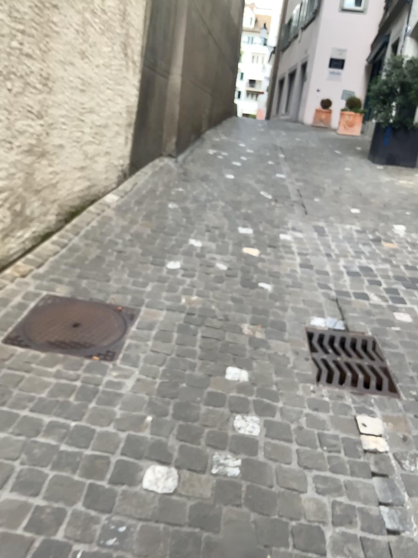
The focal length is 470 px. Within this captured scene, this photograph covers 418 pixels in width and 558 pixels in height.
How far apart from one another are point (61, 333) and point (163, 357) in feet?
1.61

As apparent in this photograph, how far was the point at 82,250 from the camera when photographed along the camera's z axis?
3027mm

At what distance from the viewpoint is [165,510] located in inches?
54.6

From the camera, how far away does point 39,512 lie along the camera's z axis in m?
1.32

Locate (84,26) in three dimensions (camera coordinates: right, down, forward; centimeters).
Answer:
(-83, -165, 314)

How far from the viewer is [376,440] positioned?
5.91ft

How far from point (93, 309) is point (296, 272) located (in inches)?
56.3

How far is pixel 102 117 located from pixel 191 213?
1037 mm

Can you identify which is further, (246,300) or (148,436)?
(246,300)

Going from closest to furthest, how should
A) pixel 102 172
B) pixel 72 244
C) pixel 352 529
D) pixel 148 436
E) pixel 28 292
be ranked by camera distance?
1. pixel 352 529
2. pixel 148 436
3. pixel 28 292
4. pixel 72 244
5. pixel 102 172

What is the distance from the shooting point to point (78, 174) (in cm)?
334

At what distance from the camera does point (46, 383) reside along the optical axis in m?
1.82

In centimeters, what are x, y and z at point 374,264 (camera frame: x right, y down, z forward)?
(122, -7, 345)

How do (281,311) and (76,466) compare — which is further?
(281,311)

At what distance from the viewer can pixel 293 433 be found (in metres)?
1.76

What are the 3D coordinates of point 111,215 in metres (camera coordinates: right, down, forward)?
(-0.75, -0.44, 3.64)

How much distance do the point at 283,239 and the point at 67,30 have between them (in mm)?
2084

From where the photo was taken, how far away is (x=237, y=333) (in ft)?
7.76

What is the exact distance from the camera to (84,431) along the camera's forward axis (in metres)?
1.62

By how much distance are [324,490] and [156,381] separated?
0.76 metres

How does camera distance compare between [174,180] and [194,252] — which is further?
[174,180]

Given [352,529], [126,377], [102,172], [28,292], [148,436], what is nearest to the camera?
[352,529]

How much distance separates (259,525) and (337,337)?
1.31 metres
